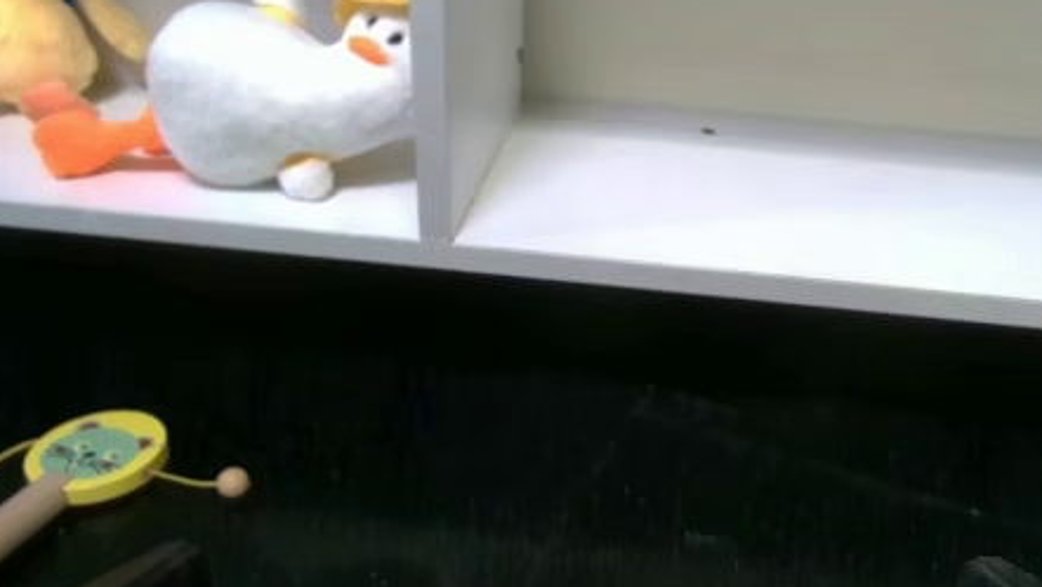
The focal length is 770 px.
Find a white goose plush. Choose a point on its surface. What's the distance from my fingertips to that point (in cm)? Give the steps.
Where the fingertips would meet: pixel (585, 563), depth: about 9.9 cm
White goose plush: pixel (274, 104), depth: about 32.1 cm
Ahead = object depth - fingertip depth = 32.1 - 9.9 = 22.2 cm
Right of the fingertips: about -12.9 cm
Down from the fingertips: about -12.3 cm
Distance = sqrt(ahead^2 + right^2 + down^2) = sqrt(22.2^2 + (-12.9)^2 + (-12.3)^2) = 28.5 cm
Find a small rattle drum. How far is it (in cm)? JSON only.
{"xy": [97, 458], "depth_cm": 30.5}
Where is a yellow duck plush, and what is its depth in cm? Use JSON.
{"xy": [8, 1], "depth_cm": 37.6}
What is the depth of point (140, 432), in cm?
32.0
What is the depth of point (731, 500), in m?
0.326
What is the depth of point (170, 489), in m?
0.312
